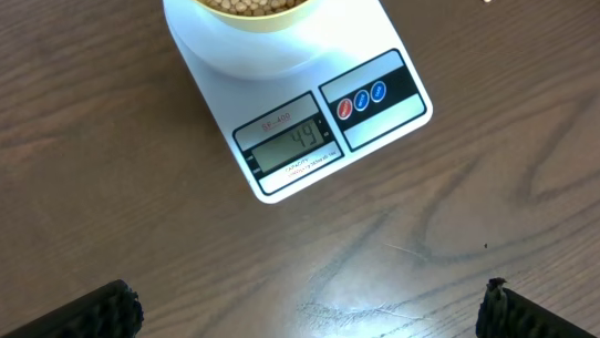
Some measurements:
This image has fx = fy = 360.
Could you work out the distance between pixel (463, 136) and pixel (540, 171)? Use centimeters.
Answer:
~6.8 centimeters
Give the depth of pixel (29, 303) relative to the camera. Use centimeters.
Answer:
~28.3 centimeters
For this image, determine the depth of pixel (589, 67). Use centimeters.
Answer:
~28.8 centimeters
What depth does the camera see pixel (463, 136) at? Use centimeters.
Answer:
~28.5 centimeters
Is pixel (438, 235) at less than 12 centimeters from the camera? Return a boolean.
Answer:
False
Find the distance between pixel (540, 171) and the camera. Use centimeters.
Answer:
~28.1 centimeters
